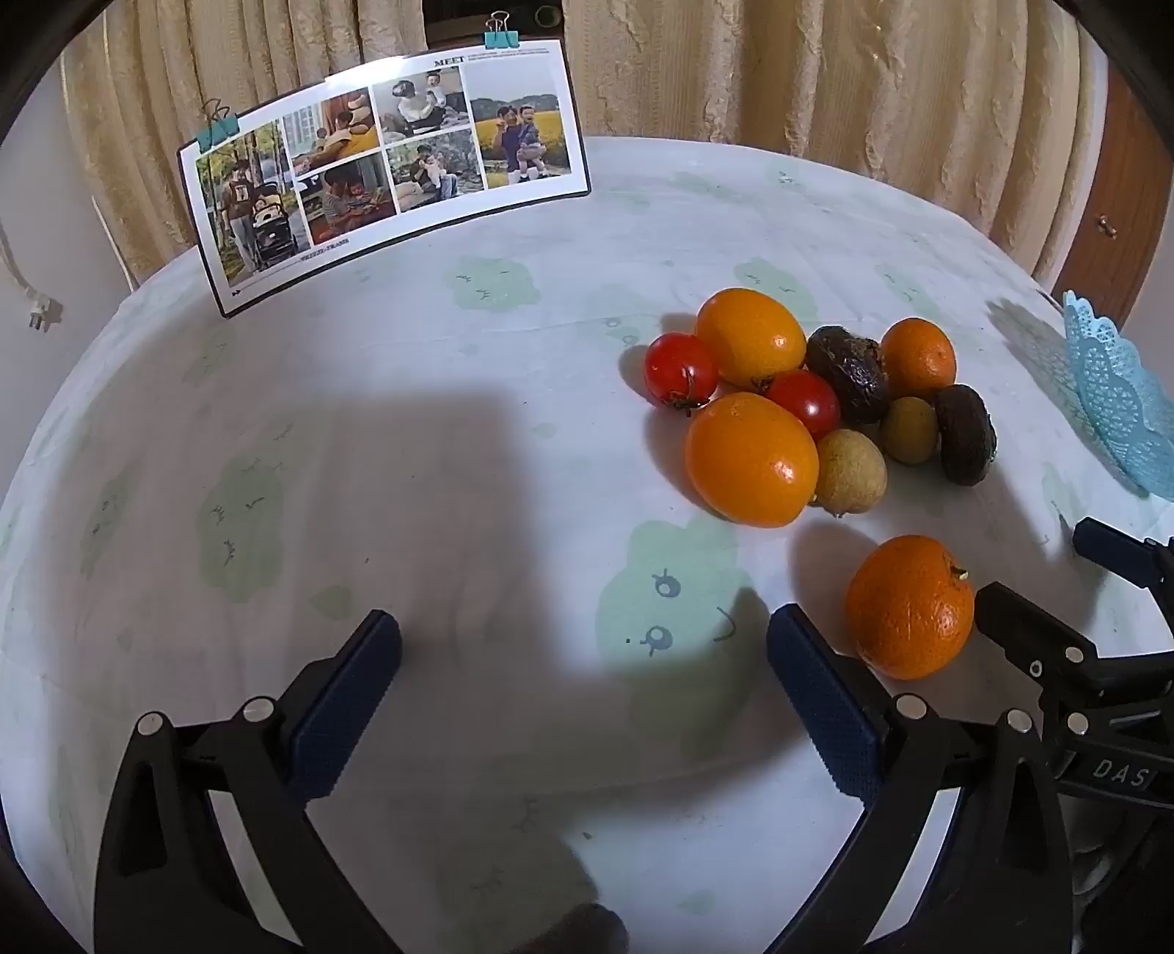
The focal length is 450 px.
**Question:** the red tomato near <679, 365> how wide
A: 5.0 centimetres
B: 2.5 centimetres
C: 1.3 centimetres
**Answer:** B

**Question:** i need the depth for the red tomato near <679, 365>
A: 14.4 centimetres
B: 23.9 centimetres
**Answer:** A

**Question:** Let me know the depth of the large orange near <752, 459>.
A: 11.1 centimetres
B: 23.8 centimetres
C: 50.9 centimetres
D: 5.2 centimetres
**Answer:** A

